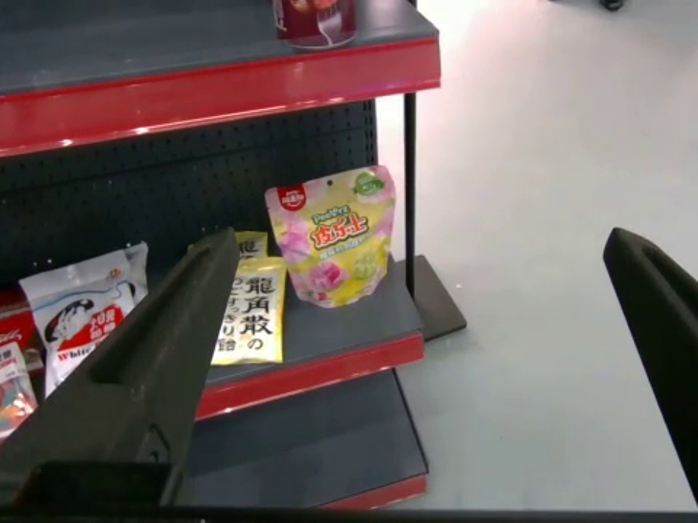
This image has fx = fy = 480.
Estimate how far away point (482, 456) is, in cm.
109.4
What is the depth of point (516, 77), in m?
2.254
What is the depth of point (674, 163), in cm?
187.5
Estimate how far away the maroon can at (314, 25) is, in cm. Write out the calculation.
True size ~ 6.1 cm
Edges: (277, 25), (355, 25)
Size in the image = 355 - 277 = 78 px
Distance = focal length * true size / size in the image = 480 * 6.1 / 78 = 37.5 cm
